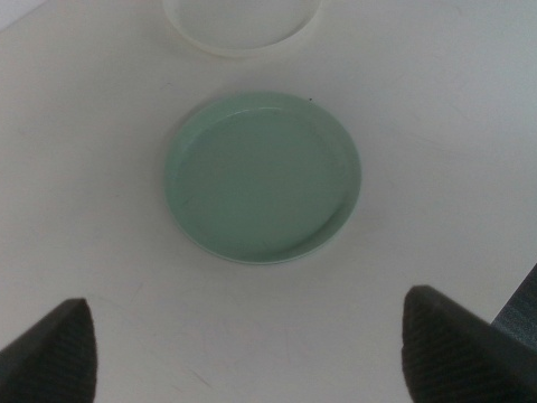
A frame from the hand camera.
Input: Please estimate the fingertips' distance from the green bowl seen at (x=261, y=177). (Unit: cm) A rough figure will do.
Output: Approximately 39 centimetres.
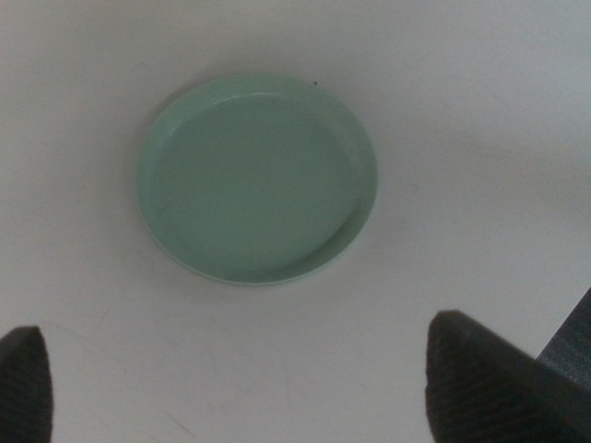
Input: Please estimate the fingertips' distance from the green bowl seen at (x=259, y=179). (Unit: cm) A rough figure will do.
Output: Approximately 39 centimetres.
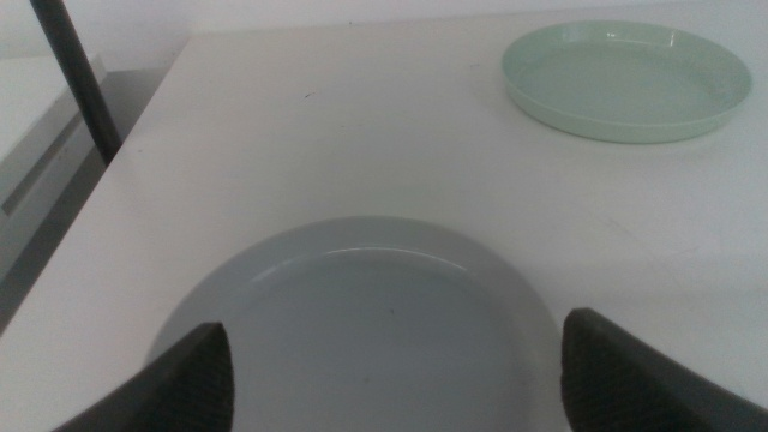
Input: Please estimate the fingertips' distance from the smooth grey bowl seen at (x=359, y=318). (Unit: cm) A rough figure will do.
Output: Approximately 16 centimetres.
